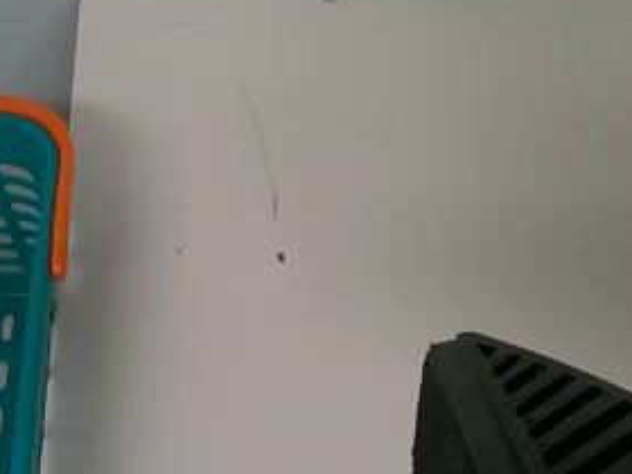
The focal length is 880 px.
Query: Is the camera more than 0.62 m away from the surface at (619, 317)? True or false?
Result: false
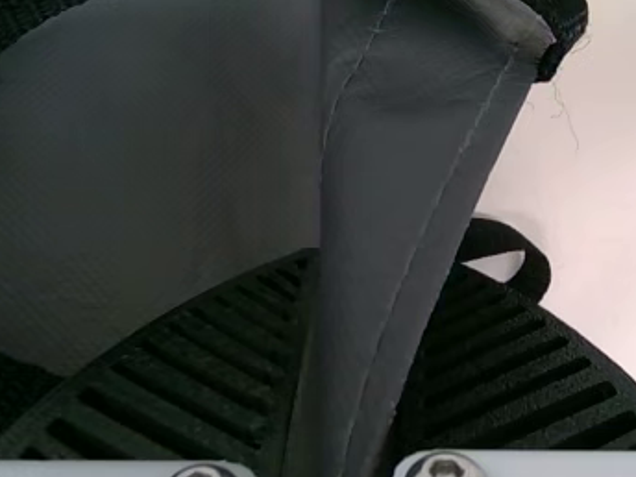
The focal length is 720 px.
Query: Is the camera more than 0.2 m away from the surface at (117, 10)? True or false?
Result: true
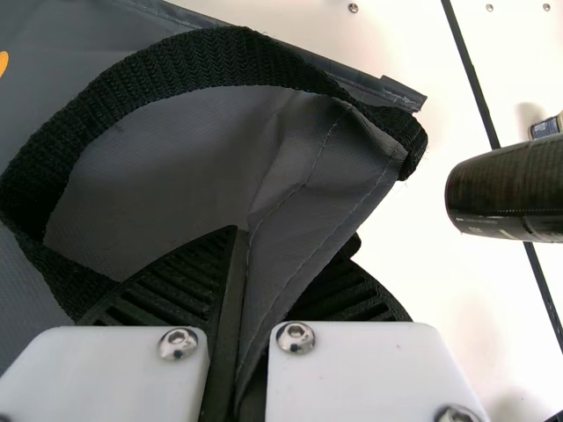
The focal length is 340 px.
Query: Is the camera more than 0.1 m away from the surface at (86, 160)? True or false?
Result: true
